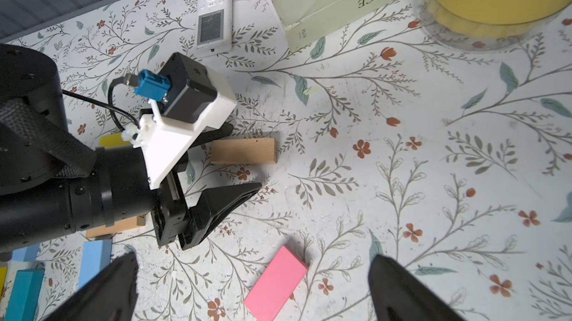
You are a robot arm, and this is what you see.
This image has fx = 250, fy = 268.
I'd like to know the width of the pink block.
1.1 inches
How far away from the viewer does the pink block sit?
8.8 inches
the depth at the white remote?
13.9 inches
